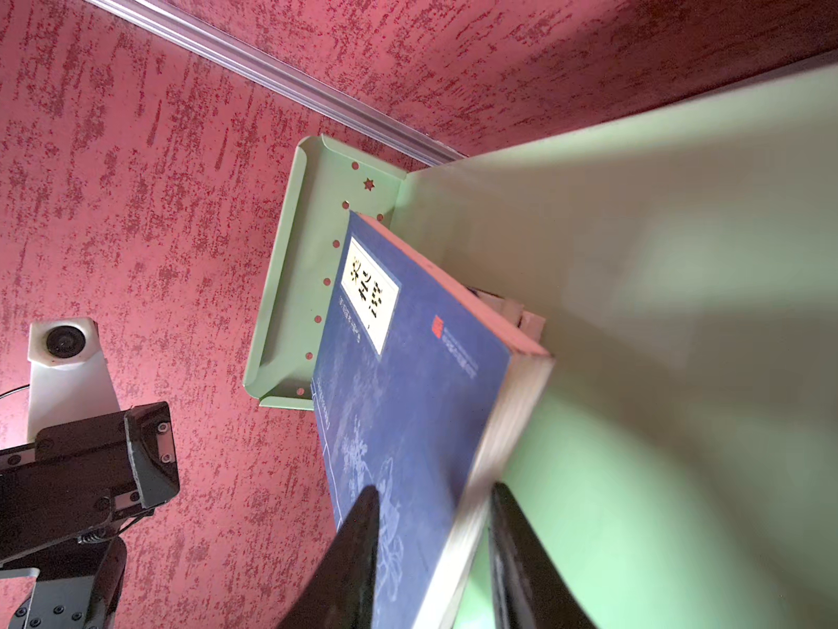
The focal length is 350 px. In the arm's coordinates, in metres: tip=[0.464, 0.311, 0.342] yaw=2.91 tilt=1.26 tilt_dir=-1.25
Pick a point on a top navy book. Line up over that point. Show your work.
Top navy book: pixel (420, 381)
Spot straight below the gripper: (434, 509)
Gap right in the image ≈ -0.003 m
Gap up in the image ≈ 0.034 m
Image right, in the arm's axes = (cos(yaw), sin(yaw)) = (cos(2.91), sin(2.91)) = (-0.973, 0.230)
Image up, in the arm's axes = (-sin(yaw), cos(yaw)) = (-0.230, -0.973)
Move = gap right × image right + gap up × image up = -0.003 × (-0.973, 0.230) + 0.034 × (-0.230, -0.973) = (-0.005, -0.034) m
Goal = tip + move = (0.464, 0.311) + (-0.005, -0.034) = (0.459, 0.277) m
Length of the move = √((-0.005)² + (-0.034)²) = 0.034 m
Lined up before the move (within 0.02 m)? 0.034 ≥ 0.02, so no
